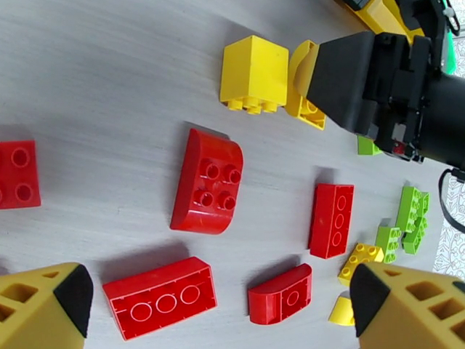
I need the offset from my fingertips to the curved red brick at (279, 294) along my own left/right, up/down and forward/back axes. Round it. 2 inches right / 4 inches down / 3 inches forward
